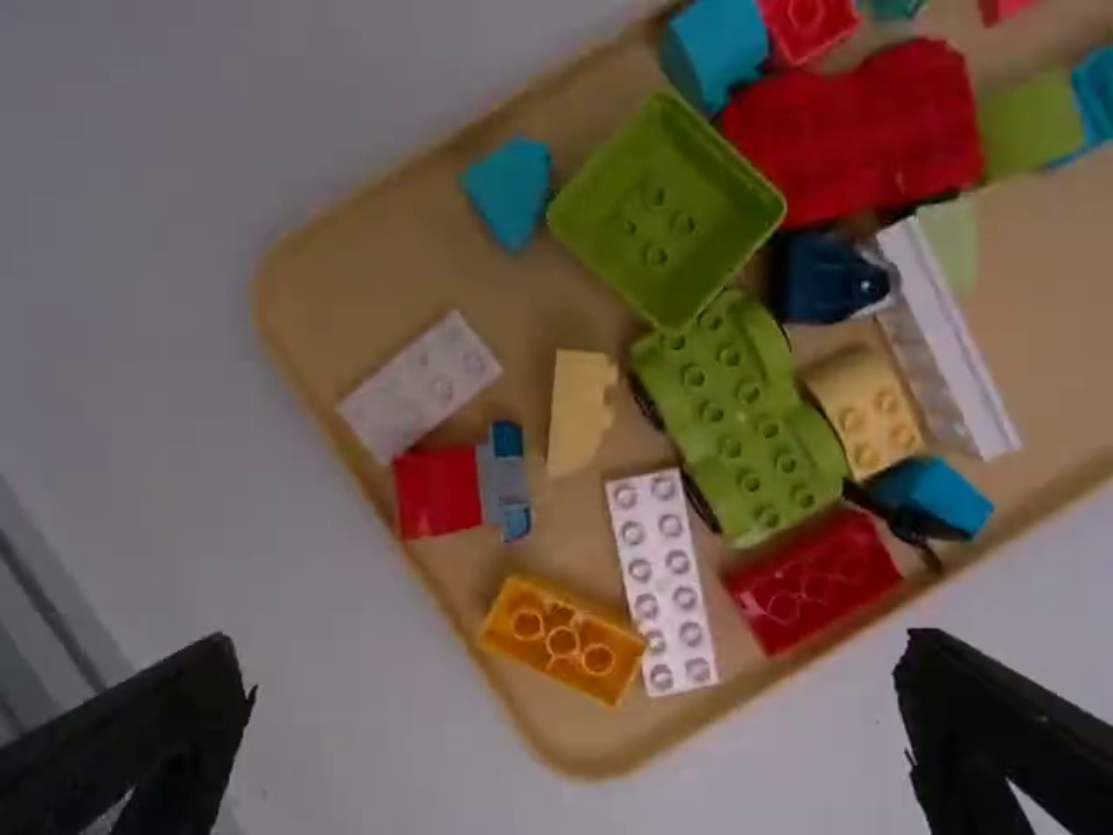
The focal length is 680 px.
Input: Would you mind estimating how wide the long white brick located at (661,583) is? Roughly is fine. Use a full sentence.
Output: To grasp the long white brick located at (661,583), the gripper must open about 3 centimetres.
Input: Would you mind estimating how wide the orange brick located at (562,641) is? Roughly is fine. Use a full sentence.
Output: To grasp the orange brick located at (562,641), the gripper must open about 3 centimetres.
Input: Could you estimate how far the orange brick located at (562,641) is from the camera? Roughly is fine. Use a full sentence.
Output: The camera's distance to the orange brick located at (562,641) comes out to 28 centimetres.
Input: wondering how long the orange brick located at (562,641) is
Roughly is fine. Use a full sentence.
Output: The true length of the orange brick located at (562,641), not its pixel size, is 7 centimetres.
